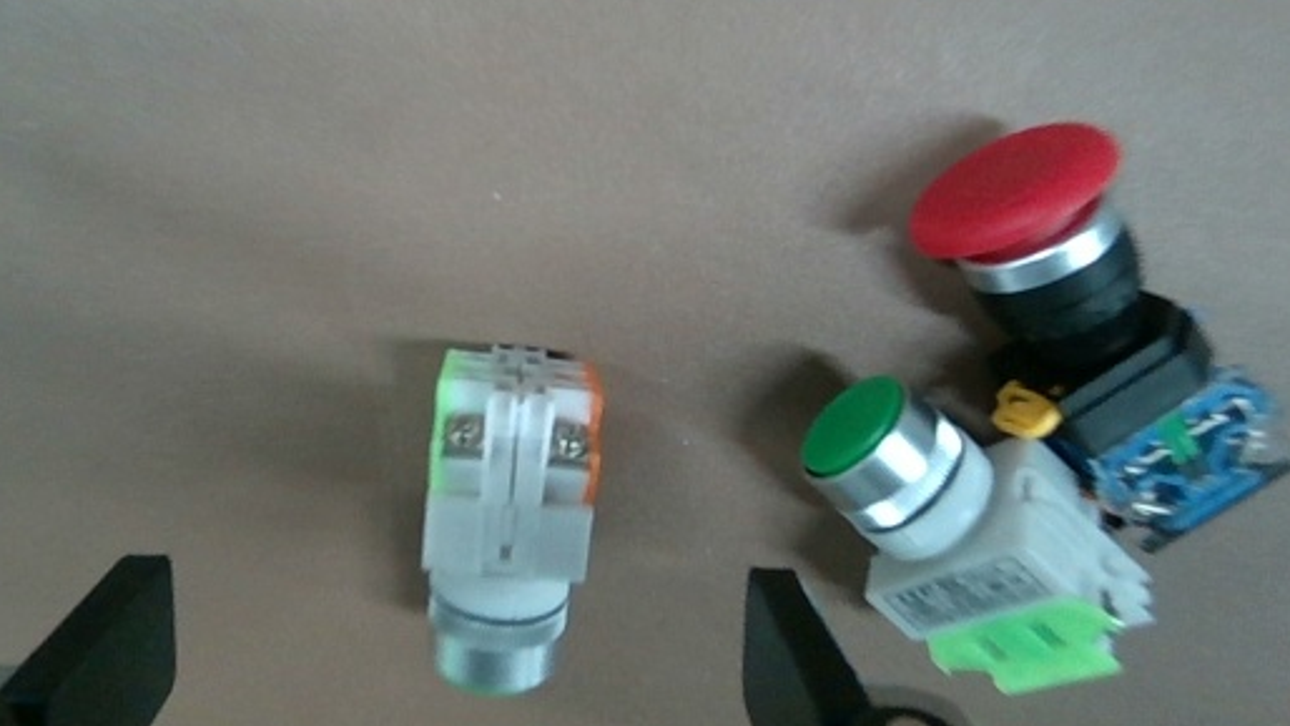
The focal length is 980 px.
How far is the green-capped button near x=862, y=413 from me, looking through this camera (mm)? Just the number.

184

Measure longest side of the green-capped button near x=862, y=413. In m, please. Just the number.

0.024

